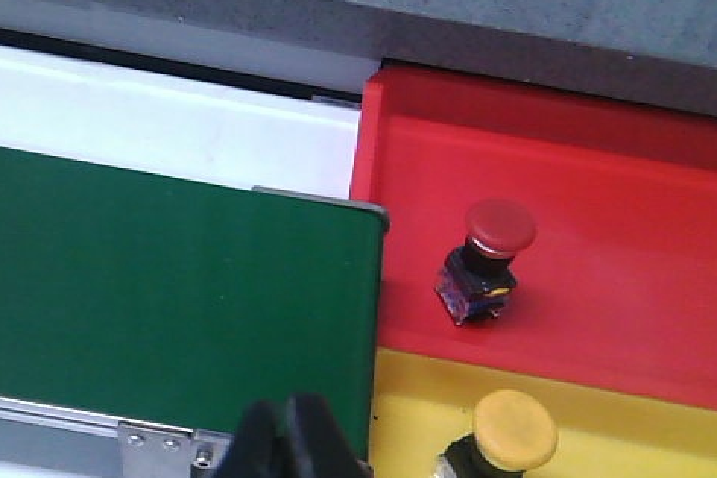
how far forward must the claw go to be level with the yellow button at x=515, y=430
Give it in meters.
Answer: 0.189
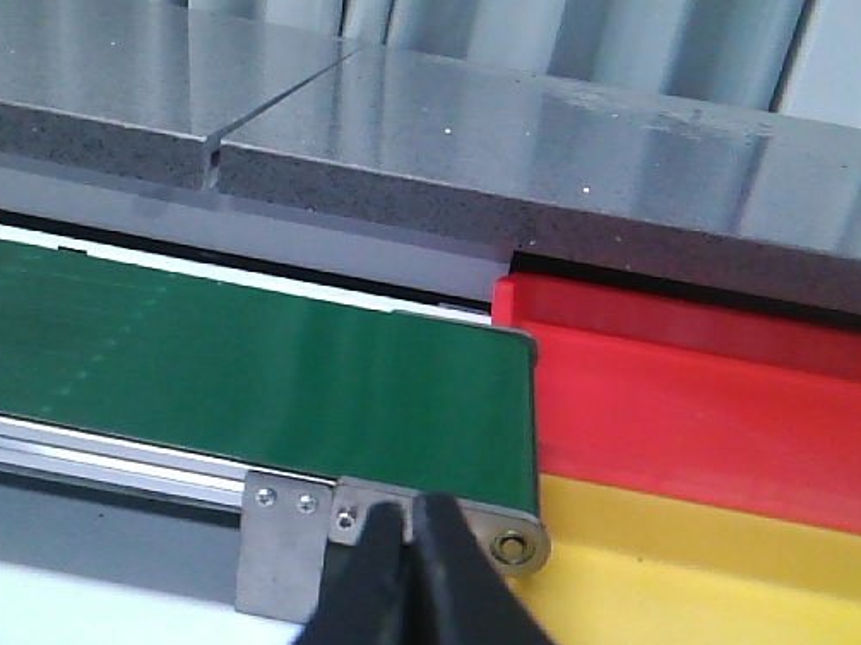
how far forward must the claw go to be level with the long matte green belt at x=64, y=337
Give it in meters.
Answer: 0.248
